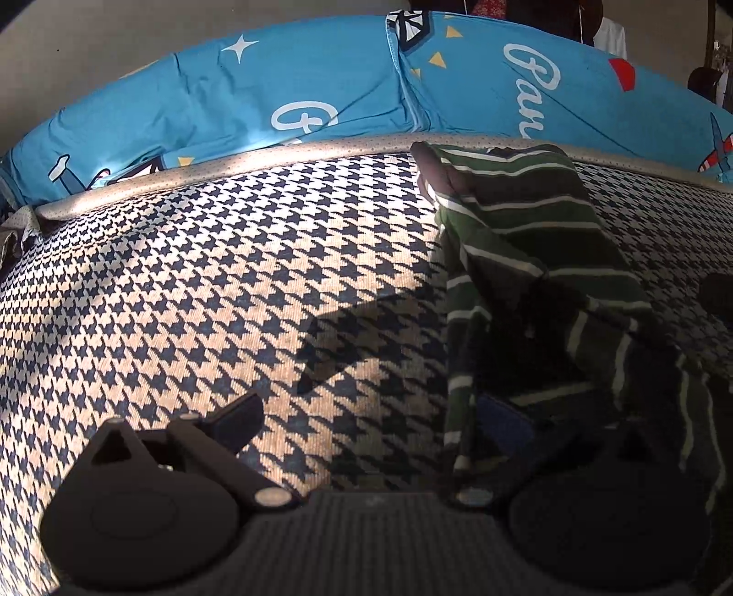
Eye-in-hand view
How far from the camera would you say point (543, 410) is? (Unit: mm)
Approx. 157 millimetres.
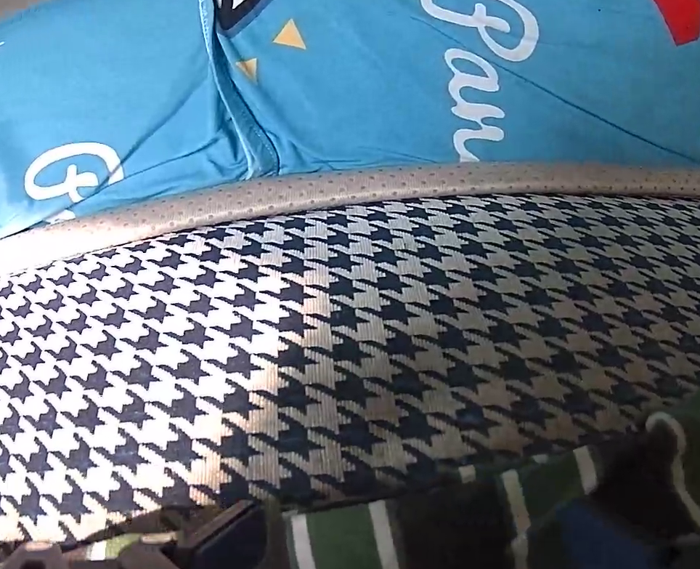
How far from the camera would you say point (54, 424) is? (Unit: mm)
Approx. 221 millimetres.
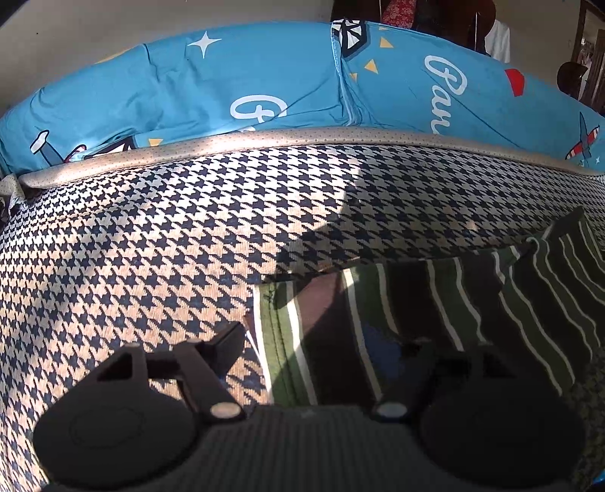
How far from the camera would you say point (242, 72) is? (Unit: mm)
Approx. 310 millimetres.
